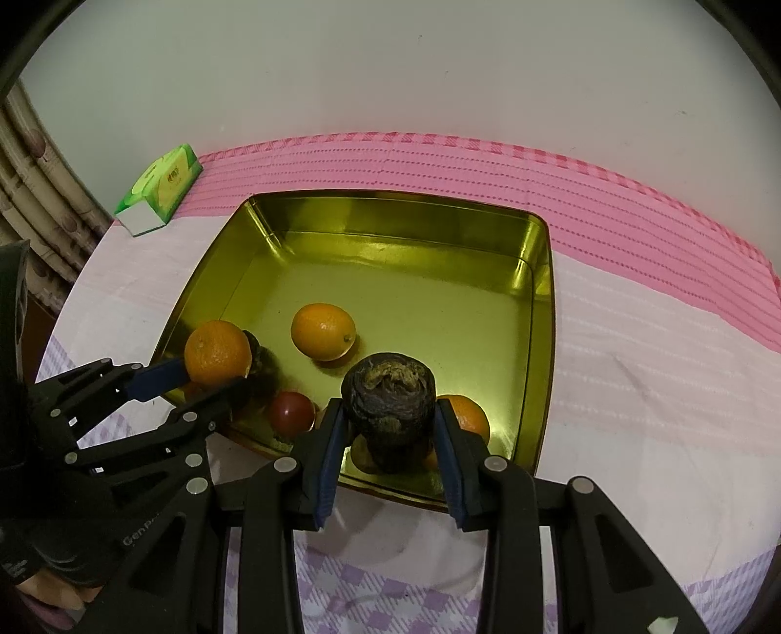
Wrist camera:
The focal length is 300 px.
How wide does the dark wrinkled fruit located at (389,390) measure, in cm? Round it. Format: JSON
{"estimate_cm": 4}
